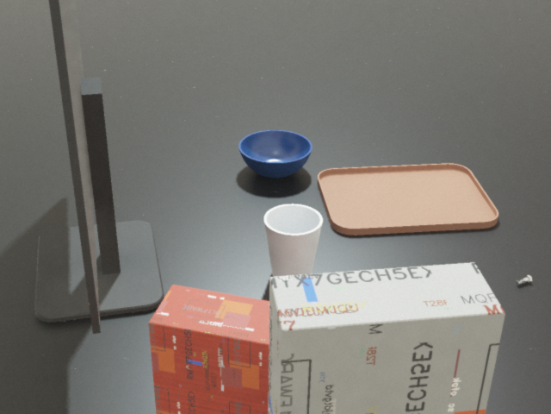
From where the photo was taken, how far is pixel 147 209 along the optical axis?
129.9 centimetres

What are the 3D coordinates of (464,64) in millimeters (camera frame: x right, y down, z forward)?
(440, -332, 1876)

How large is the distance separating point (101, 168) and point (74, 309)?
18.8 centimetres

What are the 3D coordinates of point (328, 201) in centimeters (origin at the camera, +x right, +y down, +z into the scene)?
(8.7, -0.9, 132.2)

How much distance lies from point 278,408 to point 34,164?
97.5cm

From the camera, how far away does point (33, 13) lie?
2158mm

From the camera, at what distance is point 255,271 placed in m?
1.156

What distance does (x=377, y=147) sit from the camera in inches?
59.00

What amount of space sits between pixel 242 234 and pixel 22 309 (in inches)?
13.52

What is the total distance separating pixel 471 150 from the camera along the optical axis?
1.495 m

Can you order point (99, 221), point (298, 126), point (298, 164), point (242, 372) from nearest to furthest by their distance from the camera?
point (242, 372) < point (99, 221) < point (298, 164) < point (298, 126)

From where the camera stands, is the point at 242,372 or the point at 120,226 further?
the point at 120,226

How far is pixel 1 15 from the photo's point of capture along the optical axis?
2.141 m

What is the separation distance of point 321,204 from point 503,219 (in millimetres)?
291

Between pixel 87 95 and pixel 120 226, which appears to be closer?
pixel 87 95

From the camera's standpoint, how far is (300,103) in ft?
5.483

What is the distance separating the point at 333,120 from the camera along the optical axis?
1.601 meters
